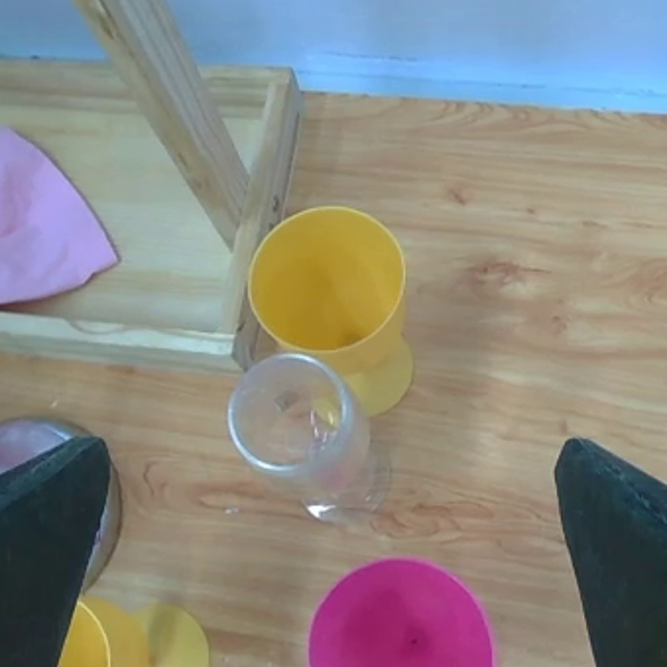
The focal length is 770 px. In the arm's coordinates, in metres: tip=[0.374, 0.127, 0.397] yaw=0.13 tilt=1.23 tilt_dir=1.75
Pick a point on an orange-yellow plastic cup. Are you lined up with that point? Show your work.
Orange-yellow plastic cup: at (325, 272)
Going straight down, the gripper lands at: (408, 570)
Gap right in the picture ≈ -0.048 m
Gap up in the picture ≈ 0.178 m
Picture right, in the arm's axes = (cos(yaw), sin(yaw)) = (cos(0.13), sin(0.13)) = (0.992, 0.130)
Picture up, in the arm's axes = (-sin(yaw), cos(yaw)) = (-0.130, 0.992)
Move = gap right × picture right + gap up × picture up = -0.048 × (0.992, 0.130) + 0.178 × (-0.130, 0.992) = (-0.071, 0.170) m
New position = tip + move = (0.374, 0.127) + (-0.071, 0.170) = (0.303, 0.297) m
Distance to move = √((-0.071)² + 0.170²) = 0.184 m
Lined up (within 0.02 m)? 0.184 ≥ 0.02, so no
